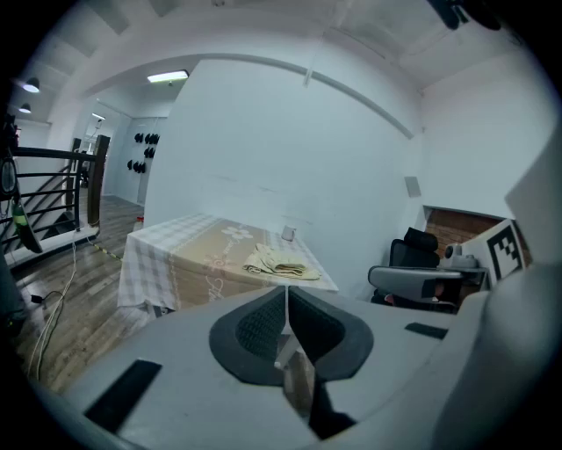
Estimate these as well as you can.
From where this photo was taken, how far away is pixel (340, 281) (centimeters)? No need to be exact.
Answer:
~113 centimeters
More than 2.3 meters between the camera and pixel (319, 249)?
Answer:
Nope
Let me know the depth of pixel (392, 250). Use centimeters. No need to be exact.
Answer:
~101 centimeters
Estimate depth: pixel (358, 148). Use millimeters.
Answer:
~925 millimeters
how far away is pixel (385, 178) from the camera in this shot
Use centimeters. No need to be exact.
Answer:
~100 centimeters
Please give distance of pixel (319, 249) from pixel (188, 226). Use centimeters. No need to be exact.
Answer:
~92 centimeters
